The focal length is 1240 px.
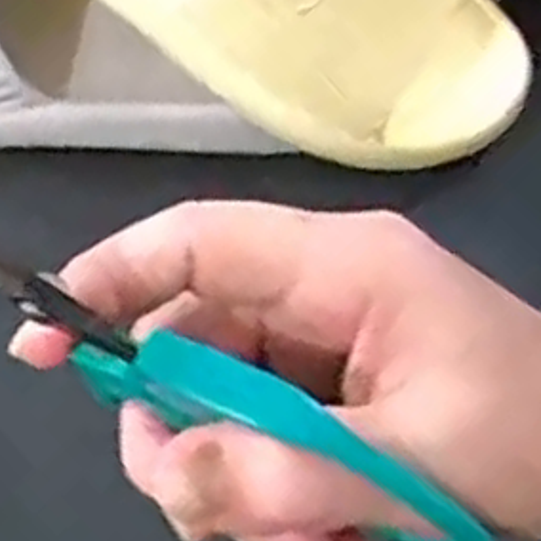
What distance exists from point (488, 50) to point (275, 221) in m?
0.275

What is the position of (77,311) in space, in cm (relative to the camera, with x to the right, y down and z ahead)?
(-3.6, 0.8, 23.2)

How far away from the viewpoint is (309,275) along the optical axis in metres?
0.249

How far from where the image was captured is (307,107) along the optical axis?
461 millimetres

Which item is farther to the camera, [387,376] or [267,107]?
[267,107]

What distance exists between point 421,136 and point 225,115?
7.6 centimetres

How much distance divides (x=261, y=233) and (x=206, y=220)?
0.012 metres

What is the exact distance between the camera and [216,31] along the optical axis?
1.496ft

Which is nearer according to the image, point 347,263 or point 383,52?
point 347,263

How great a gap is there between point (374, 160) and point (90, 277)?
23.3 cm

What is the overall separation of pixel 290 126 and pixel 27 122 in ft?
0.346

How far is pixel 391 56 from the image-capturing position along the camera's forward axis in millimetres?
473

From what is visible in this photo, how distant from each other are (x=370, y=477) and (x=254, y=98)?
0.836ft

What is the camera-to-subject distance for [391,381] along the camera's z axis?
24.9cm

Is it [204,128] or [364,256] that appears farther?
[204,128]

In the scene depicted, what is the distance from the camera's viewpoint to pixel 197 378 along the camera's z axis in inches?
9.15

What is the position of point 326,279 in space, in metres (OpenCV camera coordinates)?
(0.011, 0.002, 0.249)

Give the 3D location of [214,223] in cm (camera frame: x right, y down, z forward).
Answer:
(-1.2, -1.0, 25.4)

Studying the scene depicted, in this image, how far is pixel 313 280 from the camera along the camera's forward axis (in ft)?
0.817

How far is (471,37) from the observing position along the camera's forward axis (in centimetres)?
49.8

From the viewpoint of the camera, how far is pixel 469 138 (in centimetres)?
48.9
